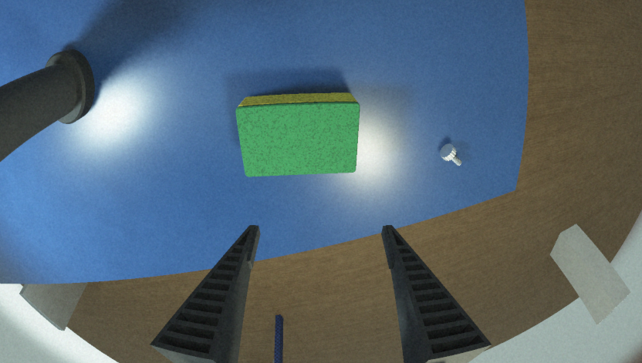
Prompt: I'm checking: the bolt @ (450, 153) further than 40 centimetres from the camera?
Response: no

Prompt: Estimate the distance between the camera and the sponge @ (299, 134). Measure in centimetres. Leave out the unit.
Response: 22.2

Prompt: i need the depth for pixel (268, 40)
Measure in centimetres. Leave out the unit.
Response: 21.0

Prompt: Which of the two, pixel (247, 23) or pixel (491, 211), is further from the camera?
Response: pixel (491, 211)

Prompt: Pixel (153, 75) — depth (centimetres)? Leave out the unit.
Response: 21.3

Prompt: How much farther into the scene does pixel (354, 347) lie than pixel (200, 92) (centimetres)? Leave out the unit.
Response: 185.6

